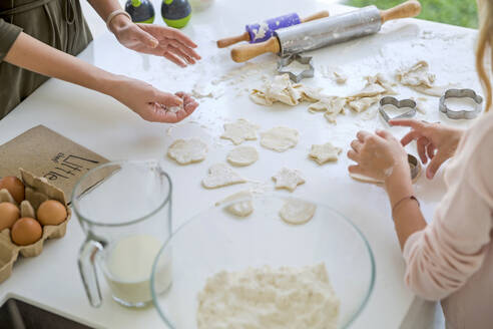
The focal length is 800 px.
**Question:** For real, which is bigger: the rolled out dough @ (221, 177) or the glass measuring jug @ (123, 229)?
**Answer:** glass measuring jug

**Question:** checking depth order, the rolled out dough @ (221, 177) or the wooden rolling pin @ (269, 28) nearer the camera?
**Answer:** rolled out dough

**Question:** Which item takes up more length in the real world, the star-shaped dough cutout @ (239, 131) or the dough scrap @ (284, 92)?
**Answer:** dough scrap

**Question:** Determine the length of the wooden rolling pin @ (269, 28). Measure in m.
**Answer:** 0.23

